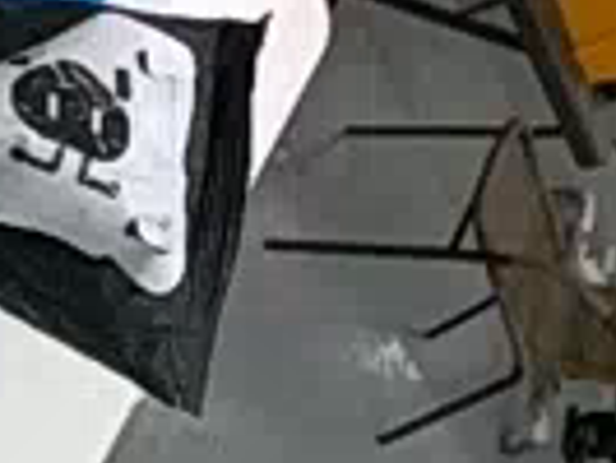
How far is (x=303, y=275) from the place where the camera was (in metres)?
2.17

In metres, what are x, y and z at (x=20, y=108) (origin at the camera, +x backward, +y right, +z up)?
(-0.169, -0.049, 0.021)

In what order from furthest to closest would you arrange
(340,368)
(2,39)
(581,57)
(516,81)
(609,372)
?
(516,81) → (340,368) → (609,372) → (581,57) → (2,39)

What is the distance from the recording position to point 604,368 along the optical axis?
76.47 inches

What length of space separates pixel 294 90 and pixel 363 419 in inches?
65.10

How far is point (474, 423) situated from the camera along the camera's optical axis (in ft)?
9.04

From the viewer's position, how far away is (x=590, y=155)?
147.5cm

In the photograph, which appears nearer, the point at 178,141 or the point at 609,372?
the point at 178,141

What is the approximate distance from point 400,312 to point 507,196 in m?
0.63

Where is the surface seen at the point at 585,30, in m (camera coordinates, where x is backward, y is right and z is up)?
(-1.386, 0.382, 0.280)

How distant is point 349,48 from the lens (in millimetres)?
2527

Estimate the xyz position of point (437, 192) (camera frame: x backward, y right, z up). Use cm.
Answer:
(-281.0, 35.5, 11.4)

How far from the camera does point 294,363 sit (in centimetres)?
209.7

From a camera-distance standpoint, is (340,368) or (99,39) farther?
(340,368)

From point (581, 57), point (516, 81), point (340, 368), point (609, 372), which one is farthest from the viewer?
point (516, 81)

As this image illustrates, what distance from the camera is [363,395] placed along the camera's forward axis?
90.68 inches

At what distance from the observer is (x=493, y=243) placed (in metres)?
1.86

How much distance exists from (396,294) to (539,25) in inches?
49.14

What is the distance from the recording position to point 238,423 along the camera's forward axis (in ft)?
6.26

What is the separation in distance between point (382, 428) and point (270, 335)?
0.46 m

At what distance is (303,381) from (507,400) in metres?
1.04

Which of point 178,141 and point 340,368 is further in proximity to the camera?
point 340,368

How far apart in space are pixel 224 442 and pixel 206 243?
1710 mm
